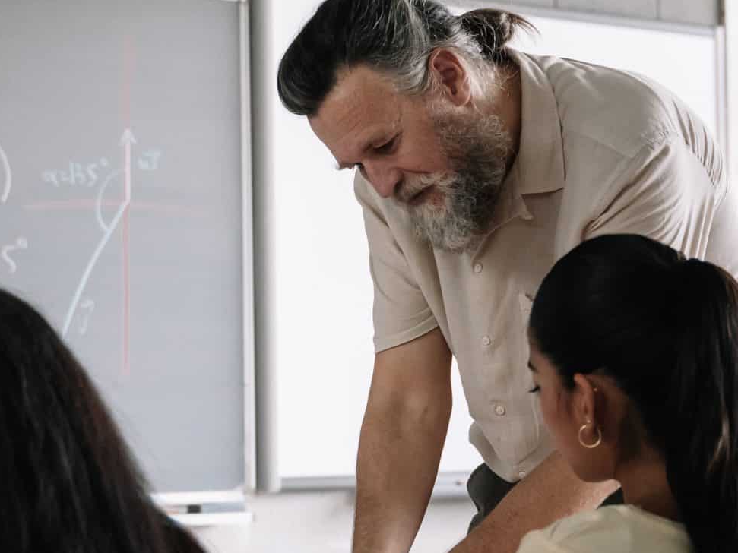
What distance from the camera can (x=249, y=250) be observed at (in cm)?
425

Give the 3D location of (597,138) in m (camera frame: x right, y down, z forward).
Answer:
(0.27, -0.16, 2.27)

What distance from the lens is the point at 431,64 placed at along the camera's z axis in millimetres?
2281

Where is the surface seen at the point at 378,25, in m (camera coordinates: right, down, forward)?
(0.01, -0.29, 2.24)

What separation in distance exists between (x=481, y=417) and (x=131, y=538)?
108cm

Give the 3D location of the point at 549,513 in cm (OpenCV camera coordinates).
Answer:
(20, 27, 214)

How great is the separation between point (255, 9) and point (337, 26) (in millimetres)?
2068

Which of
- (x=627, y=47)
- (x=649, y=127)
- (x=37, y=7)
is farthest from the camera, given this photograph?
(x=627, y=47)

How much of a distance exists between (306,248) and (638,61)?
1.19m

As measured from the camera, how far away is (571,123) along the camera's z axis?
90.7 inches

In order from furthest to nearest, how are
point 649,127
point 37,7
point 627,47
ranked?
1. point 627,47
2. point 37,7
3. point 649,127

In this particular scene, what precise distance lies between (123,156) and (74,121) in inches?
5.5

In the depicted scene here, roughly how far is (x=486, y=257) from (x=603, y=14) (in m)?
2.70

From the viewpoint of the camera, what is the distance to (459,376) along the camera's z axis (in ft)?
8.21

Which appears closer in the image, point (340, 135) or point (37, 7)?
point (340, 135)

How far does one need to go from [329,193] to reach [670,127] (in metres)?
2.19

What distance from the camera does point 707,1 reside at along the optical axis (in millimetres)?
5276

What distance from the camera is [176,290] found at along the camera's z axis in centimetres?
411

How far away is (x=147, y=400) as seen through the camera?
4.05 meters

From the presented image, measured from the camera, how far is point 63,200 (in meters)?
3.94

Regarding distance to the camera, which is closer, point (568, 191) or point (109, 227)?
point (568, 191)

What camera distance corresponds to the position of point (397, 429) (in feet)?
8.24
